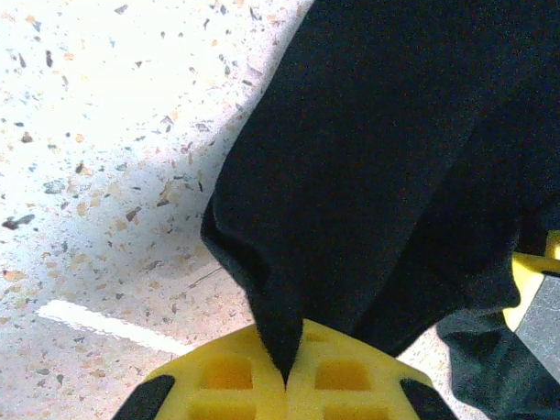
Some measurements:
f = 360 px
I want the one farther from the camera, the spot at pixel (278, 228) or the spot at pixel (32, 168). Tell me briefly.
That's the spot at pixel (278, 228).
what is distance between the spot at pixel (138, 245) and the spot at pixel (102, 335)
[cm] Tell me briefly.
About 2.9 cm.
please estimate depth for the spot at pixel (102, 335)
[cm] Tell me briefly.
It's 10.5 cm away.
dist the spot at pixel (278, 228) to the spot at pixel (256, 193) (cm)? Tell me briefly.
Best guess: 1.6 cm.
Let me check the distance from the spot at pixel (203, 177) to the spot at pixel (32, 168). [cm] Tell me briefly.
About 4.3 cm apart.
